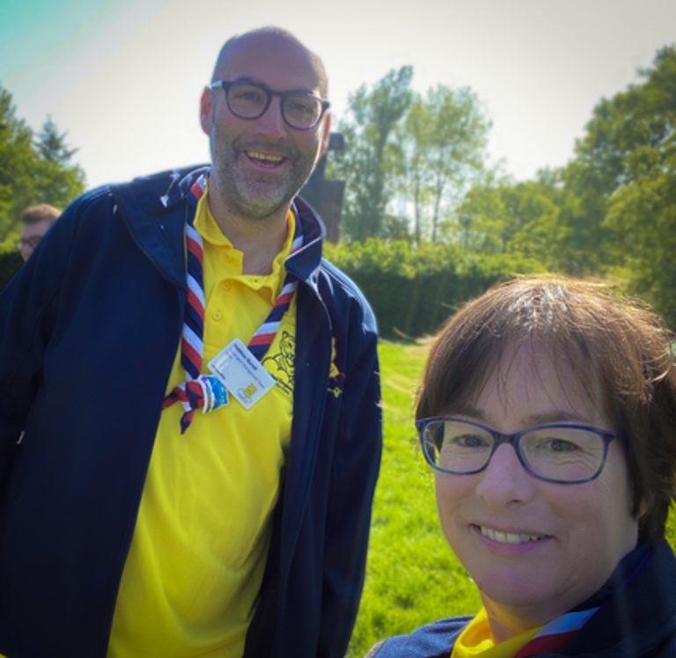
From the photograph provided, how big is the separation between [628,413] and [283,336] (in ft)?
3.98

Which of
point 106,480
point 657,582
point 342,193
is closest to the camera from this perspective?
point 657,582

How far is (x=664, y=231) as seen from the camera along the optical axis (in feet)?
38.5

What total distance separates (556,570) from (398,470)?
508cm

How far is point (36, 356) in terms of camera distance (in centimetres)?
185

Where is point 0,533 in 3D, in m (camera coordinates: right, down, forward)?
(-1.14, 0.69, 1.86)

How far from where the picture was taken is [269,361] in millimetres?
1988

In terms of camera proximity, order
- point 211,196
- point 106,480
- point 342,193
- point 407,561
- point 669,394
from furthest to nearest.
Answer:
point 342,193 > point 407,561 > point 211,196 > point 106,480 > point 669,394

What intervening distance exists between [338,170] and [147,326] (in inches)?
1663

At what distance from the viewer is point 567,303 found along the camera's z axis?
1304 mm

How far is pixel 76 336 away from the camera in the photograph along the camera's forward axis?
69.3 inches

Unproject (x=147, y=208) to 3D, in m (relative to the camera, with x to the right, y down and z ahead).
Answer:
(-0.69, -0.44, 2.00)

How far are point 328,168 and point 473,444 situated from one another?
137 feet

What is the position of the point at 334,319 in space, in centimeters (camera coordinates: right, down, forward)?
(-1, -4, 213)

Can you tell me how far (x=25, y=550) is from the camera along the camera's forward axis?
5.62ft

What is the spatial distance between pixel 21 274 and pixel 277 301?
2.93ft

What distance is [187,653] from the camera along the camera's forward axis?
1852 millimetres

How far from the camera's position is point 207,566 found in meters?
1.82

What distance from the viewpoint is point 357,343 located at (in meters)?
2.17

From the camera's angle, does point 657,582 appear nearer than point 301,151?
Yes

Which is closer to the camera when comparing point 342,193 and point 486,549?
point 486,549

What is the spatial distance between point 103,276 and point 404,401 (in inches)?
279

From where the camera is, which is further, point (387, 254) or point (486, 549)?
point (387, 254)
